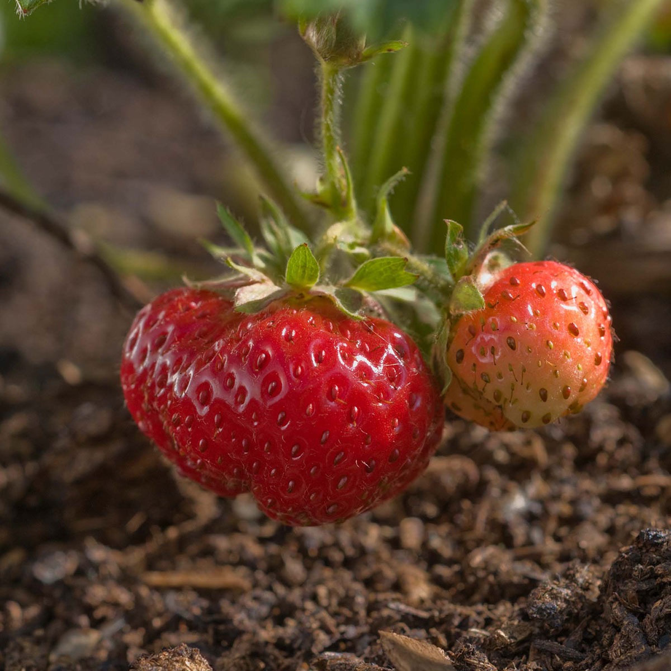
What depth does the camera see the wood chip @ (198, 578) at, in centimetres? roughly 16.4 centimetres
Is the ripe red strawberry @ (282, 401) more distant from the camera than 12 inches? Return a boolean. false
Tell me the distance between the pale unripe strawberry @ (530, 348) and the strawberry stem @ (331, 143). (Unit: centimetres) roughly 3.5 centimetres
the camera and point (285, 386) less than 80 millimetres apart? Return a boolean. false
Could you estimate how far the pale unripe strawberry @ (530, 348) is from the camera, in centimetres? roughly 13.5 centimetres
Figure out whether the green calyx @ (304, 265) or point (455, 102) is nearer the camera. the green calyx @ (304, 265)
